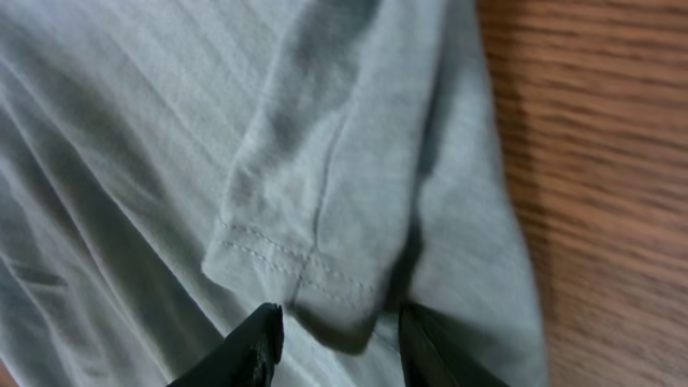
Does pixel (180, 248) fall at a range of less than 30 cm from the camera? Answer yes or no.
yes

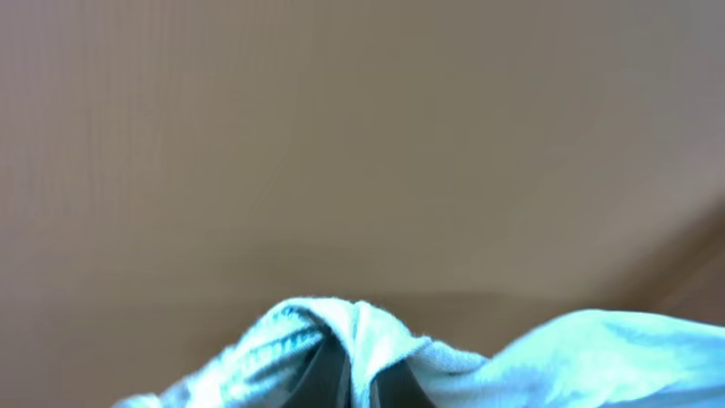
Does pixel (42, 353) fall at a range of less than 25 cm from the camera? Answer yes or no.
no

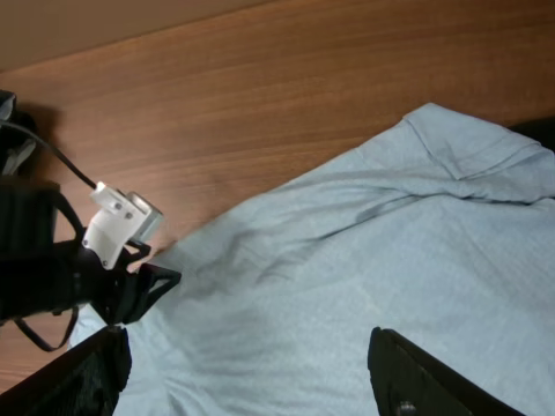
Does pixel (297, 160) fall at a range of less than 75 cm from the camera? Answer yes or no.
yes

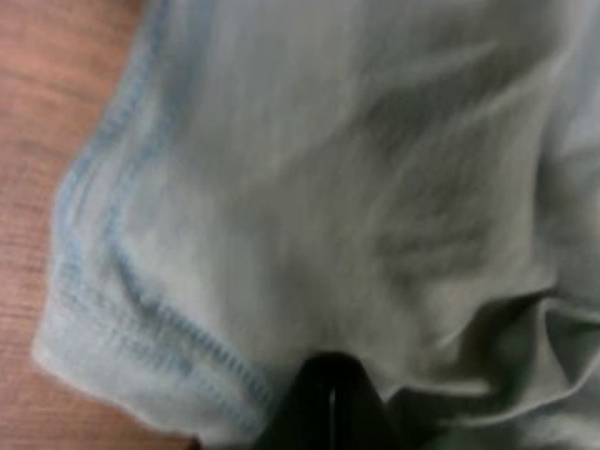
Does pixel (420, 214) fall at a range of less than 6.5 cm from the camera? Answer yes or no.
no

